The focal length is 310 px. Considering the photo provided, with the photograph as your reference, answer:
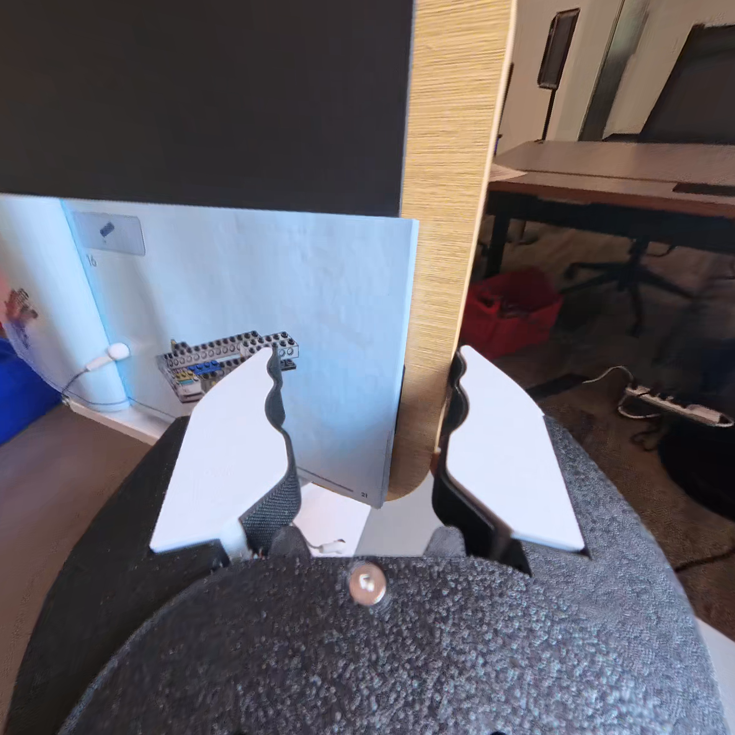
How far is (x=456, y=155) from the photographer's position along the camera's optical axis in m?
0.087

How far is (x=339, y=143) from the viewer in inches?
3.77

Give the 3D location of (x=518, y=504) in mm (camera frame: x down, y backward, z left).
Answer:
(29, -65, -32)

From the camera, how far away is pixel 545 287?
1451 mm

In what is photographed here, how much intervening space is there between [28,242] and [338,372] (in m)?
0.186

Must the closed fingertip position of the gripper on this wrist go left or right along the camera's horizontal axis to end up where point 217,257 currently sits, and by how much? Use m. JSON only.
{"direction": "left", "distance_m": 0.064}

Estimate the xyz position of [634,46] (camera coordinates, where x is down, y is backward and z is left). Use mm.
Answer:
(-4048, -3884, -3358)

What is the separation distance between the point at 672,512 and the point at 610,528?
1329 millimetres

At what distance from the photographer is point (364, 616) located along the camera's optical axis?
0.150ft

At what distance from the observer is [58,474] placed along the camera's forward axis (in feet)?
1.208

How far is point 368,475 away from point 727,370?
1764 mm

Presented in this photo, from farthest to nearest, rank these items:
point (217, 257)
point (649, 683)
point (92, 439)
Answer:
point (92, 439) > point (217, 257) > point (649, 683)

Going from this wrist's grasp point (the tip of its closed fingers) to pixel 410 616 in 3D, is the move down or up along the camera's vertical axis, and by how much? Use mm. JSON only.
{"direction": "down", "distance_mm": 45}

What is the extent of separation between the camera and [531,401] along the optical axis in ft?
0.310

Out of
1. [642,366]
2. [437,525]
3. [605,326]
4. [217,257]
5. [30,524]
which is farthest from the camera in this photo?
[605,326]

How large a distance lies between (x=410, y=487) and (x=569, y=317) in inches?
75.25

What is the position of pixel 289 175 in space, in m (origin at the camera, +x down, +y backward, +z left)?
(-0.066, -0.106, 0.027)

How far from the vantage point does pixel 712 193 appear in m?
0.851

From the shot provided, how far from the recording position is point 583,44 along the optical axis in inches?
115.86

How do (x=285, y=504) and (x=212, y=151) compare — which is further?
(x=212, y=151)

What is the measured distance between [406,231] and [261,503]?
0.287ft

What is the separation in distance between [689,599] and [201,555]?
1267mm

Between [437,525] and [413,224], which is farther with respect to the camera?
[437,525]

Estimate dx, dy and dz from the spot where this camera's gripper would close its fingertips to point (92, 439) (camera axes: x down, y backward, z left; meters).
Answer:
(0.102, -0.260, 0.359)

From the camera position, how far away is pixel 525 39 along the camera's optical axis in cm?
297.1

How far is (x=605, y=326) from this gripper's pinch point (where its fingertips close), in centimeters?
192.6
